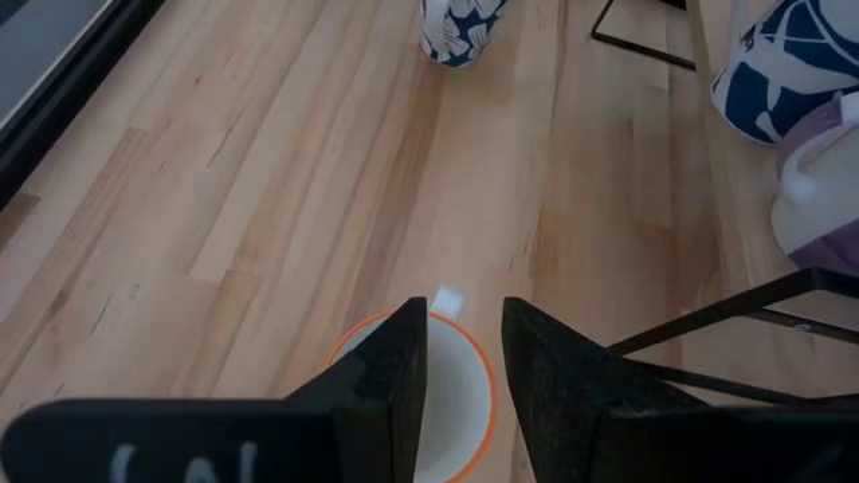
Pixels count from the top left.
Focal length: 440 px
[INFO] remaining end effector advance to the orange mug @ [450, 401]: 8.1 cm
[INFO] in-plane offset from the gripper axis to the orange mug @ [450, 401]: left: 0.2 cm; down: 9.2 cm
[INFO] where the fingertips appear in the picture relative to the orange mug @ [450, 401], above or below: above
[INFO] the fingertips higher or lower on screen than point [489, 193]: lower
